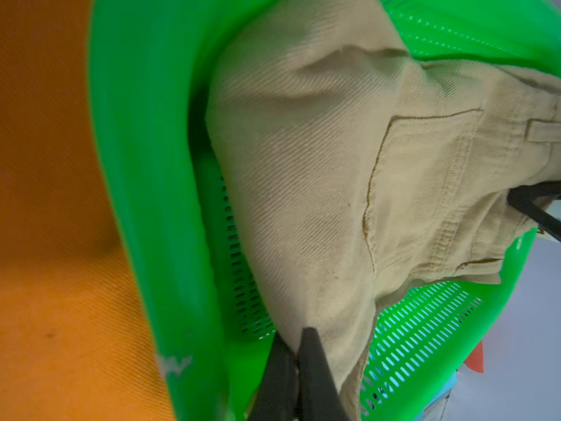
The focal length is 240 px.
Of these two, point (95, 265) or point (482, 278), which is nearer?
point (95, 265)

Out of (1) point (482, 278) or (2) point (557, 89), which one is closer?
(2) point (557, 89)

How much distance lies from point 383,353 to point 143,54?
0.223 meters

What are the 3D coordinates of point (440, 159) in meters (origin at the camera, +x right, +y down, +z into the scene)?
(0.117, -0.035, 0.168)

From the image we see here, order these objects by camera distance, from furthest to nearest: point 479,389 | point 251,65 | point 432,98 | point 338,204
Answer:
point 479,389, point 432,98, point 338,204, point 251,65

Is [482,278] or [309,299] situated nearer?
[309,299]

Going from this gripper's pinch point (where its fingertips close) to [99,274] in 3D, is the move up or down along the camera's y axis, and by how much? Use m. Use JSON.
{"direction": "up", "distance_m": 0.026}

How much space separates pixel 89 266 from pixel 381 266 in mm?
172

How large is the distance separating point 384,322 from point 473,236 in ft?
0.402

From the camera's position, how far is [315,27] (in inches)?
3.29

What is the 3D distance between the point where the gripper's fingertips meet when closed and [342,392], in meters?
0.076

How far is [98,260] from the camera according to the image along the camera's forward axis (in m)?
0.095

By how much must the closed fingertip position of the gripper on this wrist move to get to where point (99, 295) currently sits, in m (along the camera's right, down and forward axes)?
(-0.077, -0.017, 0.003)

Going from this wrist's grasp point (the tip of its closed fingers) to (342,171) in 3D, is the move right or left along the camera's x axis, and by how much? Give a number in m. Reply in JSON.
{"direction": "right", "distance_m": 0.023}

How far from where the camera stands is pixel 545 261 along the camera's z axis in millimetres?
462

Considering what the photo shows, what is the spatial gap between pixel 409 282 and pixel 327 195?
0.577ft

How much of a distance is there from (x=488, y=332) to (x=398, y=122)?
26.59 inches

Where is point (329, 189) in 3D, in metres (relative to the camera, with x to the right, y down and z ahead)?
(0.020, -0.008, 0.096)

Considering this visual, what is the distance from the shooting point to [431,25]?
120 millimetres

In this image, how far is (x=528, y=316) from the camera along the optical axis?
0.483 metres

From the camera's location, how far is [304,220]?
93mm

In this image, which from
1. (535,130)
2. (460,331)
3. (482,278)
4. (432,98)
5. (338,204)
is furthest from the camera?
(482,278)

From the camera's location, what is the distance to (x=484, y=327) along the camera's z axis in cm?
23.1

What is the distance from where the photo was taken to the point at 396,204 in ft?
0.510

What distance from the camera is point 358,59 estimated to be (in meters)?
0.097

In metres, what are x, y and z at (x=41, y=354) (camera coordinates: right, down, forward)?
(-0.092, 0.052, 0.095)

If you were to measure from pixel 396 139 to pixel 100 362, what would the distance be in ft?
0.573
